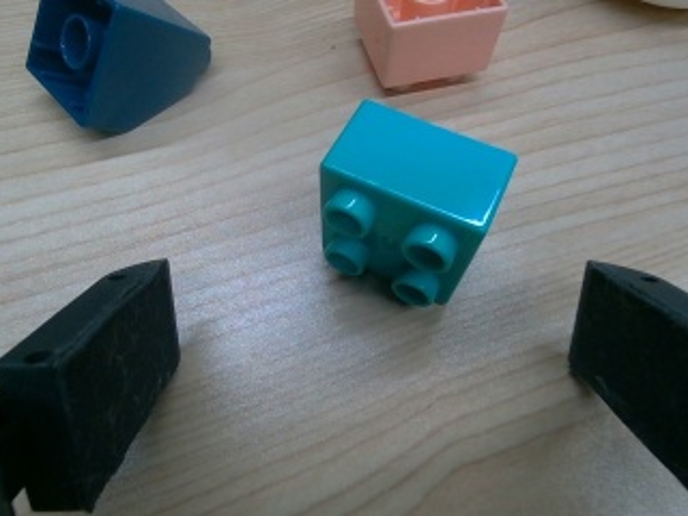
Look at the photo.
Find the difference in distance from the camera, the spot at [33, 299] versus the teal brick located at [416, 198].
2.3 cm.
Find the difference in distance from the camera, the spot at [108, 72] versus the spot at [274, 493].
2.5 cm.
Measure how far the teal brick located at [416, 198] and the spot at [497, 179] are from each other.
1.6 cm.
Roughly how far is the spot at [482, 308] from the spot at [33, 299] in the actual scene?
10.3 cm.
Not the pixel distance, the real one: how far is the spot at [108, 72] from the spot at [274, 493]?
10.4 cm.
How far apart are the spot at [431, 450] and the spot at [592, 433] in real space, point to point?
3.3 cm.
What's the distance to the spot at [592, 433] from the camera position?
9.5 cm.
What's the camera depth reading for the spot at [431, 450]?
9.2 cm.
